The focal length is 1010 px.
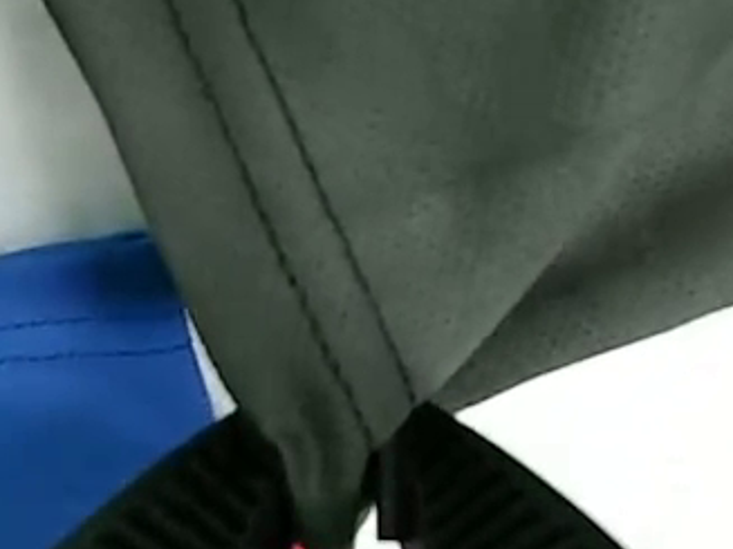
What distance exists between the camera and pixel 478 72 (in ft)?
0.447

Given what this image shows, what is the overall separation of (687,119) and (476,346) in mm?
44

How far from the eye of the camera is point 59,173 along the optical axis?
148 millimetres

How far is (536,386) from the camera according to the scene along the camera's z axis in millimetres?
178

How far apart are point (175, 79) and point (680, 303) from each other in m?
0.081

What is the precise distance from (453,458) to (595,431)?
8.0 centimetres

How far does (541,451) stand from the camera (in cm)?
18.7

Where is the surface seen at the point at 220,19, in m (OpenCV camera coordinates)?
(-0.019, -0.033, 0.129)

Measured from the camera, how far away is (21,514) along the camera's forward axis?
0.169 m

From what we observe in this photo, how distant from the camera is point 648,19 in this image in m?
0.132

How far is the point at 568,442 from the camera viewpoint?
0.612 ft

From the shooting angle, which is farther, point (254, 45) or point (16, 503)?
point (16, 503)

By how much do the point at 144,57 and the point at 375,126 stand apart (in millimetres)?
31

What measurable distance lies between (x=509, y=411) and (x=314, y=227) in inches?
2.50

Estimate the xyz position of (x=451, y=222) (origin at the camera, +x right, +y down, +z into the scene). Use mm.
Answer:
(12, -7, 140)

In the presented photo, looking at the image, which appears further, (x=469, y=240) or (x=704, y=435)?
(x=704, y=435)

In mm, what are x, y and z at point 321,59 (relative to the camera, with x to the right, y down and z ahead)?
(-6, -28, 133)

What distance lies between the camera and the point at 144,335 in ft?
0.518

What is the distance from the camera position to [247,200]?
135mm

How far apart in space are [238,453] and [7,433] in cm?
6.6

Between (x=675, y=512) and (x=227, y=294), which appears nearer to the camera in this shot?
(x=227, y=294)
